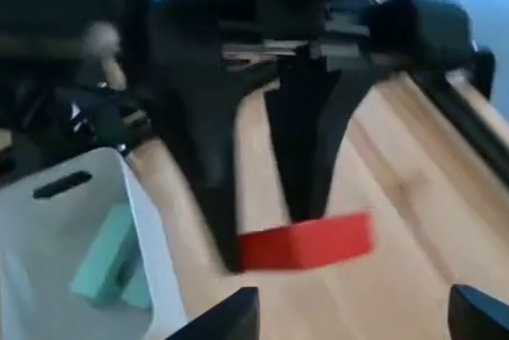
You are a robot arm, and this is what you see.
Query: Which side of the teal block at pixel x=113, y=246, right or left from the camera's view, is farther from the red block at pixel x=305, y=245 for a hand to reach in?
Result: Left.
Query: If the red block at pixel x=305, y=245 were moved halfway toward the teal block at pixel x=113, y=246, would it then be left of the teal block at pixel x=113, y=246 in the camera's view?
Result: No.
